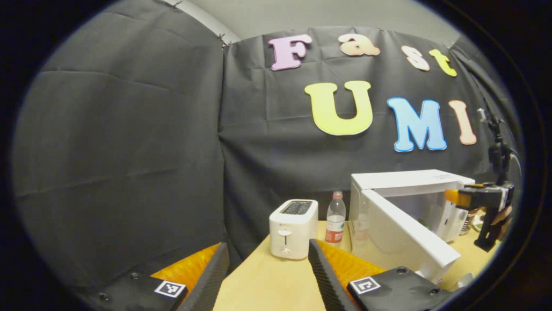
(1) From where this photo was taken, how far away is the toaster at column 293, row 228?
Solution: It's 455 millimetres away.
(2) distance from camera to the surface at column 151, row 175?
Solution: The camera is 524 millimetres from the surface at column 151, row 175.
(3) What's the depth of the surface at column 177, row 77 in this frame?
Solution: Maybe 669 millimetres.
(4) Which object lies further away from the lens, the surface at column 126, row 125 or the surface at column 352, row 263?
Solution: The surface at column 126, row 125, by depth.
